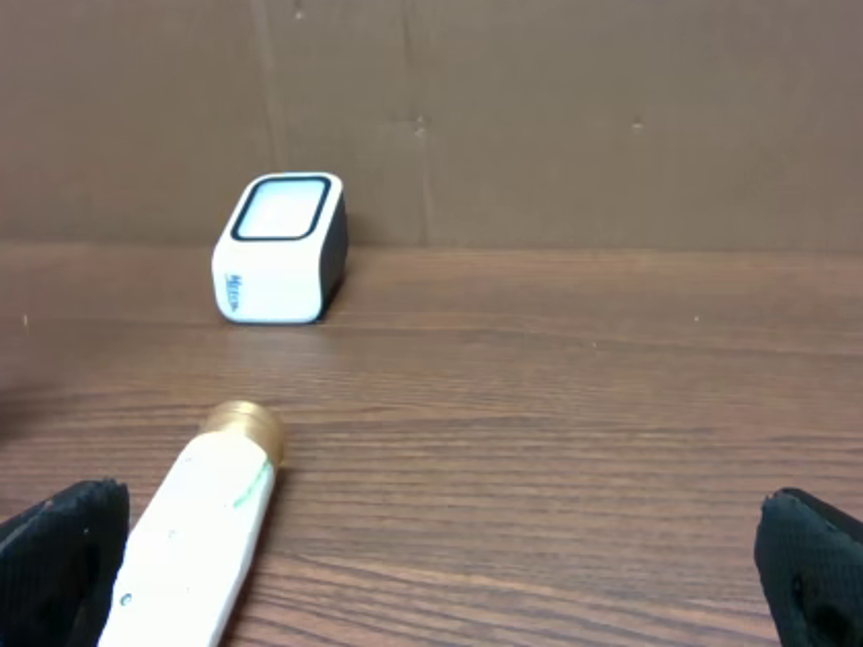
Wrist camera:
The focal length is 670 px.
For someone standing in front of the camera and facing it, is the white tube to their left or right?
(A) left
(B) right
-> B
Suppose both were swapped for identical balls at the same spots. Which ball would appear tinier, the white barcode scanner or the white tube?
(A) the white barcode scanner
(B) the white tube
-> A
